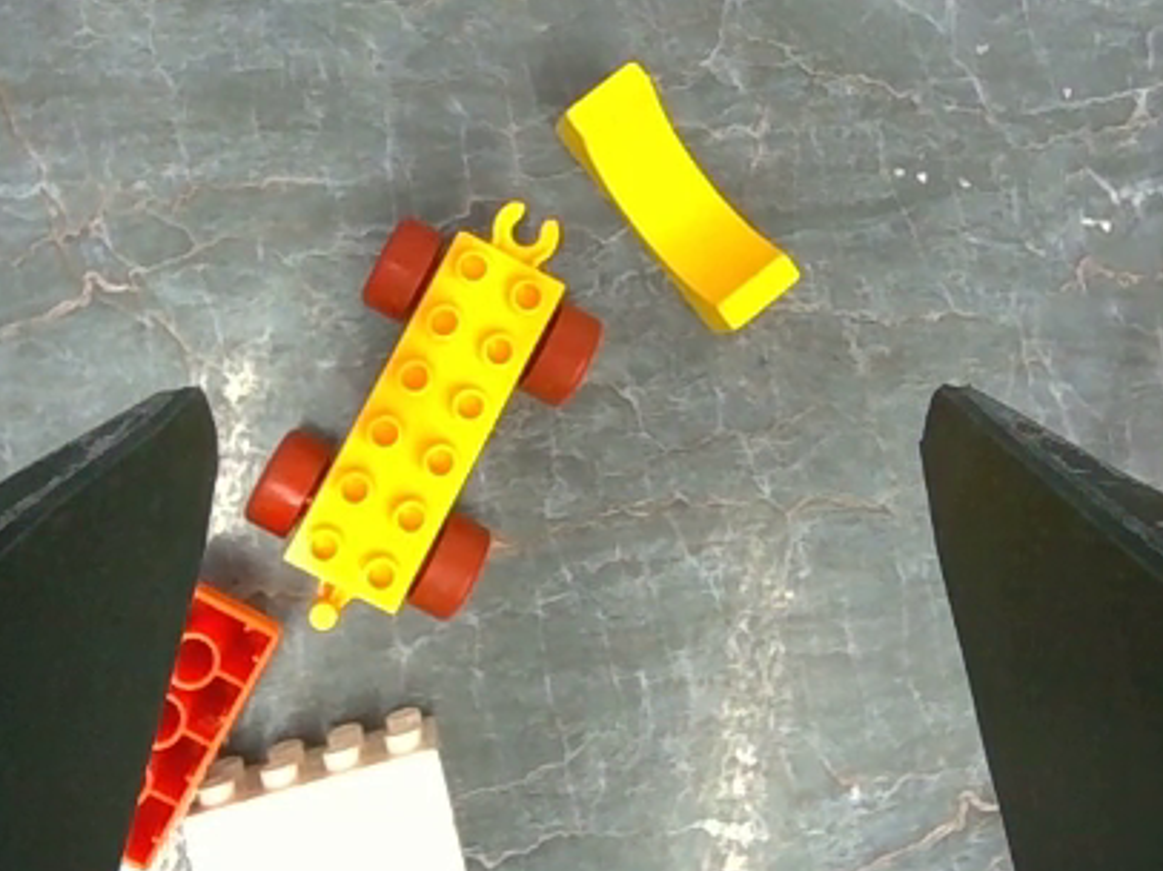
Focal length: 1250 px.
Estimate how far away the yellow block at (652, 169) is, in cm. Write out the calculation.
Actual size ≈ 7.5 cm
Edge pixels: (593, 93), (761, 310)
Size in the image = √((761 - 593)² + (310 - 93)²) = 274 px
Distance from the camera = focal length × actual size / size in the image = 1250 × 7.5 / 274 = 34.2 cm
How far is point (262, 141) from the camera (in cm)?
34.7
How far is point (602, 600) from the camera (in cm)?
35.0
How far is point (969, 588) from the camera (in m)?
0.133
